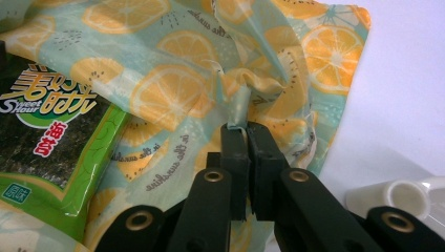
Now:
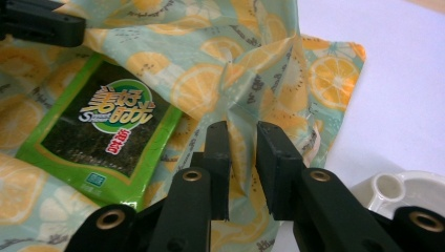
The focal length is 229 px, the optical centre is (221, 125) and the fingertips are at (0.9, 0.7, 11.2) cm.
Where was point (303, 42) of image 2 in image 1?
[293, 8]
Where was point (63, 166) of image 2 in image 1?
out of view
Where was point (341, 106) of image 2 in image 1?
[342, 89]
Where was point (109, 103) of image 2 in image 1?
[40, 87]
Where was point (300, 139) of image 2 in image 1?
[295, 144]
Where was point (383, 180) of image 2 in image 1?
[400, 189]
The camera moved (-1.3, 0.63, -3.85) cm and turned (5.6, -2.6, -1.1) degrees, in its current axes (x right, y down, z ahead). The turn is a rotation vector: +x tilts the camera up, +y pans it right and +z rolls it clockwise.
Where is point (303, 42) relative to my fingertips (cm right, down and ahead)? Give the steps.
In image 1: (293, 8)
Lens distortion: small
Corrected for the turn = (293, 8) rotated by (-5.6, 2.6, 1.1) degrees = (303, 35)
Shift in y = 35 − 42 = -7 px, too small to triangulate
Estimated depth ≈ 20.2 cm
Right of the camera = (x − centre x) × depth ÷ focal length = (303 − 221) × 20.2 ÷ 229 = 7.2 cm
Down from the camera = (y − centre y) × depth ÷ focal length = (42 − 125) × 20.2 ÷ 229 = -7.3 cm
From the fingertips = (right, down, depth) − fingertips = (7.2, -7.3, 20.2) − (0.9, 0.7, 11.2) = (6.3, -8.0, 9.0) cm
If I closed now, would that point be between the fingertips? no
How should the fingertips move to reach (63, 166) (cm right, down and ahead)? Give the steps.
In image 1: out of view, so can't triangulate
Estimated depth ≈ 15.8 cm
Right of the camera ≈ -11.1 cm
Down from the camera ≈ 2.8 cm
From the fingertips = (right, down, depth) − fingertips = (-11.1, 2.8, 15.8) − (0.9, 0.7, 11.2) = (-12.0, 2.1, 4.6) cm
If I closed now, would that point be between the fingertips? no
